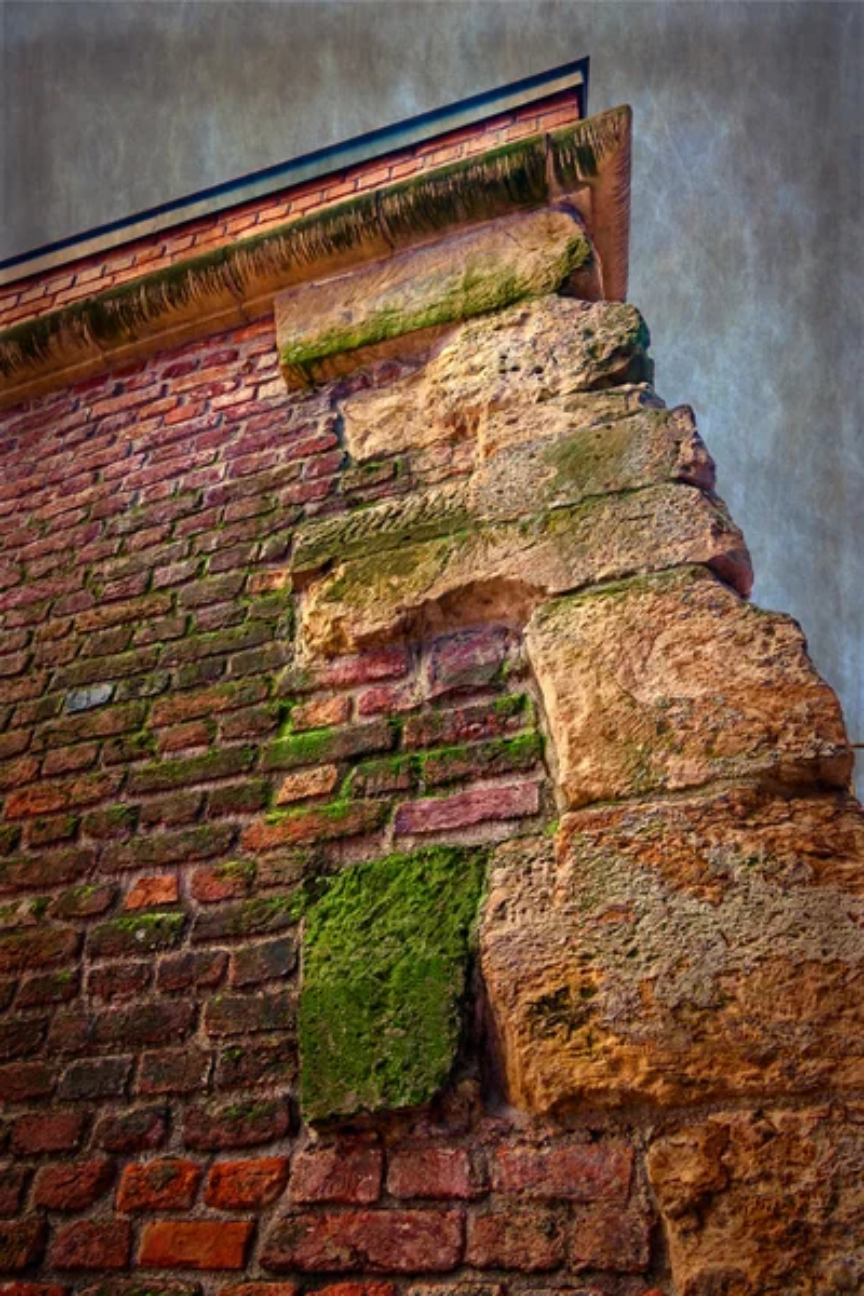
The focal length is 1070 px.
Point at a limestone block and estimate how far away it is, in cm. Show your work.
Pixel: (517, 569)
Edges: (301, 616), (729, 521)
Size in pixels = √((729 − 301)² + (616 − 521)²) = 438 px
Actual size ≈ 69.7 cm
Depth = focal length × actual size / size in pixels = 1070 × 69.7 / 438 = 170.3 cm
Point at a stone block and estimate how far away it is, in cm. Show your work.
Pixel: (681, 692)
Edges: (530, 657), (841, 722)
Size in pixels = √((841 − 530)² + (722 − 657)²) = 318 px
Actual size ≈ 43.1 cm
Depth = focal length × actual size / size in pixels = 1070 × 43.1 / 318 = 145.0 cm
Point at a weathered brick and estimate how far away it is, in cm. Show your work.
Pixel: (366, 1240)
Edges: (264, 1245), (461, 1238)
Size in pixels = √((461 − 264)² + (1245 − 1238)²) = 197 px
Actual size ≈ 23.0 cm
Depth = focal length × actual size / size in pixels = 1070 × 23.0 / 197 = 124.9 cm
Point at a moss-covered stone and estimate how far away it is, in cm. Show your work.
Pixel: (428, 290)
Edges: (279, 340), (586, 236)
Size in pixels = √((586 − 279)² + (340 − 236)²) = 324 px
Actual size ≈ 68.5 cm
Depth = focal length × actual size / size in pixels = 1070 × 68.5 / 324 = 226.2 cm
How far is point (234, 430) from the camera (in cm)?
225.9
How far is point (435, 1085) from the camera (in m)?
1.291
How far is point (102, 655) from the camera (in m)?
2.006
